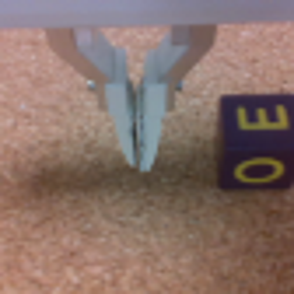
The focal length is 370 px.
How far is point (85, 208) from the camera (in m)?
0.19
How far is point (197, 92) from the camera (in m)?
0.23
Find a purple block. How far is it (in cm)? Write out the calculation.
Position in the image: (264, 141)
Endpoints: (255, 96), (255, 187)
Size in the image = 187 - 96 = 91 px
True size: about 4.3 cm
Distance from the camera = focal length * true size / size in the image = 370 * 4.3 / 91 = 17.5 cm
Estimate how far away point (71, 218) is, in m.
0.18
